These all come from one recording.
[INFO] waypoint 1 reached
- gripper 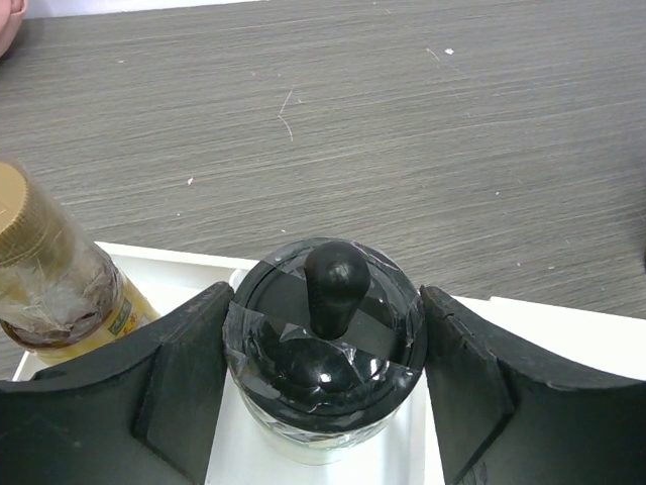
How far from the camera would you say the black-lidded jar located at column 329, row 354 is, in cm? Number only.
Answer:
12.4
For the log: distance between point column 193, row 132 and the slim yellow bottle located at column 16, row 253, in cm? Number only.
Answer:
23.8
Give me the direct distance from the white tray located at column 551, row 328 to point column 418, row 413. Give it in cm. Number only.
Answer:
8.3
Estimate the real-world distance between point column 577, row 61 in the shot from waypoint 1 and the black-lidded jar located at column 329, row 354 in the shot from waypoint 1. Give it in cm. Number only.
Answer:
41.3
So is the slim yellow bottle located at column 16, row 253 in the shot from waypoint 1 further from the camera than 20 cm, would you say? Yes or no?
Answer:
no
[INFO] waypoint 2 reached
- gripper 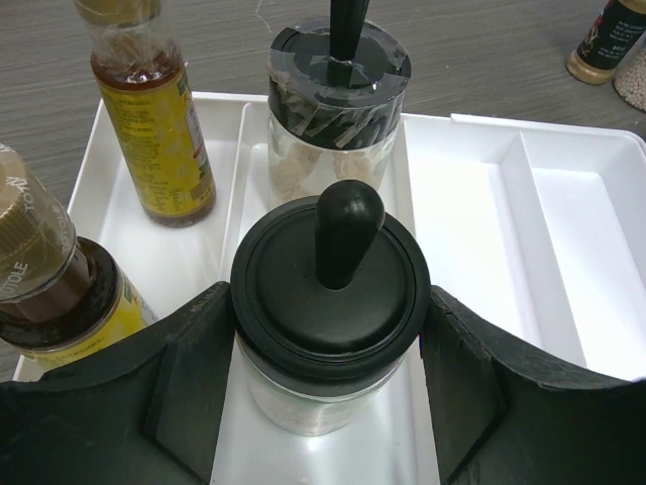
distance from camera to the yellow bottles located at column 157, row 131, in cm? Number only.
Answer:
19.9
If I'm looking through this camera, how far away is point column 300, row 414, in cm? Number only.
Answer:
15.9
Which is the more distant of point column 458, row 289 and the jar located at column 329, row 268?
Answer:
point column 458, row 289
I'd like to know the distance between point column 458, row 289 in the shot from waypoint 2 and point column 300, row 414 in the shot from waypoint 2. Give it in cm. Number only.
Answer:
13.6
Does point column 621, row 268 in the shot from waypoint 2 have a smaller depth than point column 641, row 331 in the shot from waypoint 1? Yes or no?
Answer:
no
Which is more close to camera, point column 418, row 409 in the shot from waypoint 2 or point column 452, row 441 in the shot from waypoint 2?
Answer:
point column 452, row 441 in the shot from waypoint 2
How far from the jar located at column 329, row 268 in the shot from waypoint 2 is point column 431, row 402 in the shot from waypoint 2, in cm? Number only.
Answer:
5.0
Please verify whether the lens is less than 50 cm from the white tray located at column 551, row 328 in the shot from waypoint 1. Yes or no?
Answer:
yes
